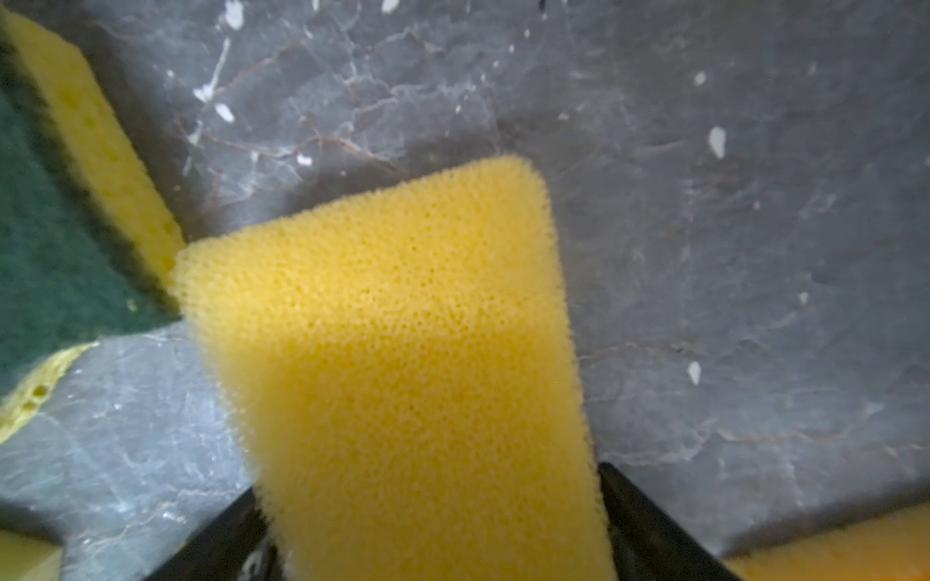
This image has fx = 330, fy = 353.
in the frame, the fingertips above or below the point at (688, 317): below
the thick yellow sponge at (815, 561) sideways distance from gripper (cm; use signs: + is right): +10.7
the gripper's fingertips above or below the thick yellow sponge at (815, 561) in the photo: above
